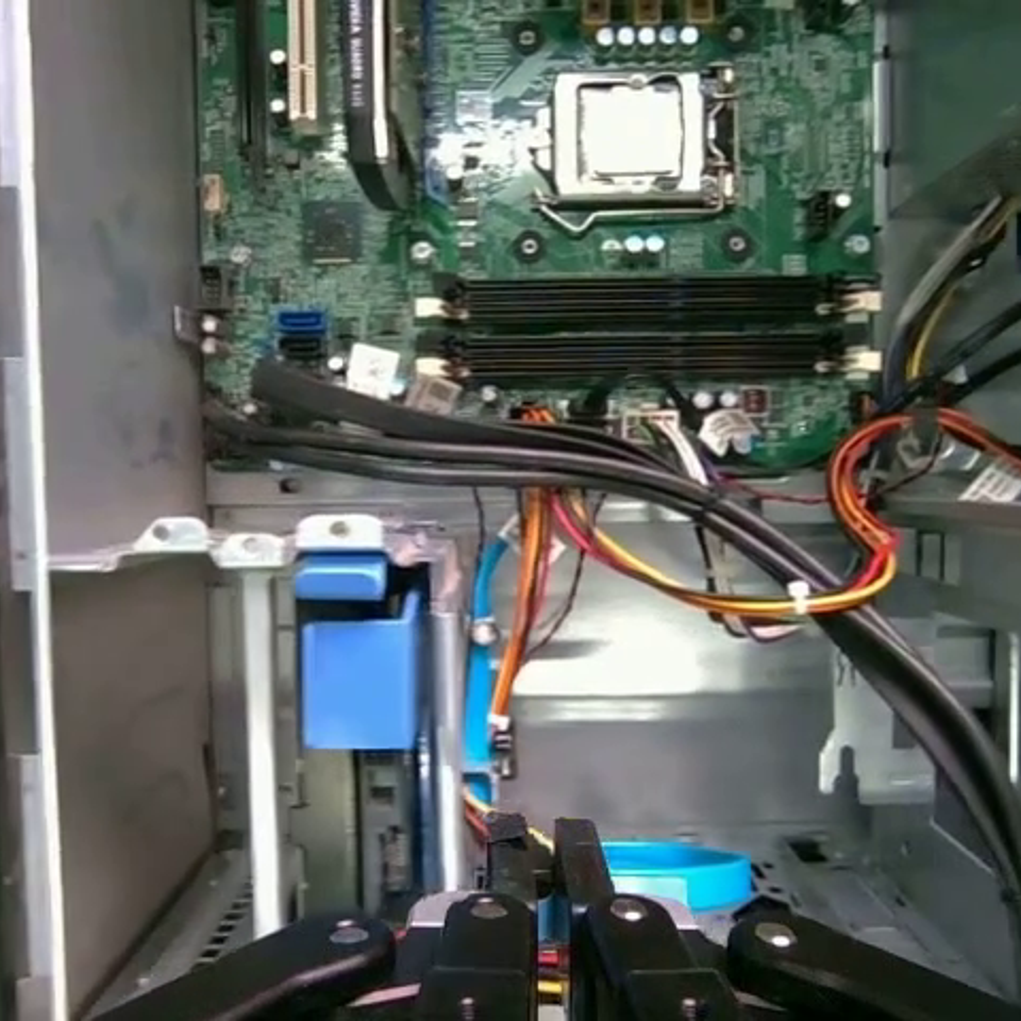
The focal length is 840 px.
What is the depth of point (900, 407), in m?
0.292
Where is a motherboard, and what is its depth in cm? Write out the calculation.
Location: (592, 211)
Edges: (203, 233), (873, 233)
Span in pixels = 873 - 203 = 670 px
Real span ~ 24.6 cm
Distance from the camera = focal length * real span / span in pixels = 840 * 24.6 / 670 = 30.8 cm
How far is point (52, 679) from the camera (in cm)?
16.4
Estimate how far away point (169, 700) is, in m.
0.285
